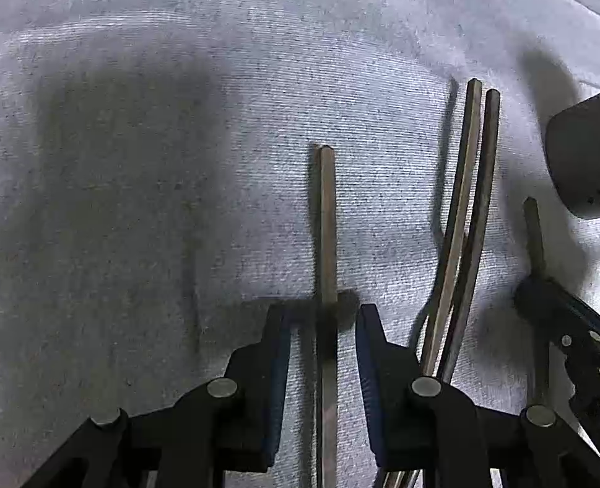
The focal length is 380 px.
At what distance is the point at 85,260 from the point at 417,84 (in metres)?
0.157

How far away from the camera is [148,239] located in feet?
0.387

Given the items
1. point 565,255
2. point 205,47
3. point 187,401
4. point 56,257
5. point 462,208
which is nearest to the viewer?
point 187,401

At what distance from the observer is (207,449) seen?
61 millimetres

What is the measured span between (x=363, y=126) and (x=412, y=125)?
0.084ft

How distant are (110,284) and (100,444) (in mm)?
62

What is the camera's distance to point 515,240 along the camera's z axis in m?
0.170

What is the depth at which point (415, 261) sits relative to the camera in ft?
0.488

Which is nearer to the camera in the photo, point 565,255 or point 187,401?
point 187,401

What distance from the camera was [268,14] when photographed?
5.59 inches

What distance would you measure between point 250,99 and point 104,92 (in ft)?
0.182

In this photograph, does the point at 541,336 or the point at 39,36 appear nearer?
the point at 39,36

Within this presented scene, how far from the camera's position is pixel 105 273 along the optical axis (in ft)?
0.367

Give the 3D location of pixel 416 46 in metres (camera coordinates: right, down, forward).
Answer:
(0.058, -0.099, 0.166)

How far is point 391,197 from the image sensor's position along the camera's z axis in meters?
0.149

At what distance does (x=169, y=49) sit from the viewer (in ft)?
0.416

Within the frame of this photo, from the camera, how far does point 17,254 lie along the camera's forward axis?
102 mm

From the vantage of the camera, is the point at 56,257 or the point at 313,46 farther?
the point at 313,46

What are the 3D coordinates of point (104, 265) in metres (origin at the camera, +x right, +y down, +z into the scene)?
(-0.063, 0.008, 0.112)

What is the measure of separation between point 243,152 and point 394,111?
7.0cm

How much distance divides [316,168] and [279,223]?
26 millimetres

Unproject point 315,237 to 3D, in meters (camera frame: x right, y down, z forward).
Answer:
(0.006, -0.002, 0.136)

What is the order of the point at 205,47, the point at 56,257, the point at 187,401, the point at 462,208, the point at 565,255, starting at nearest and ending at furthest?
1. the point at 187,401
2. the point at 56,257
3. the point at 205,47
4. the point at 462,208
5. the point at 565,255
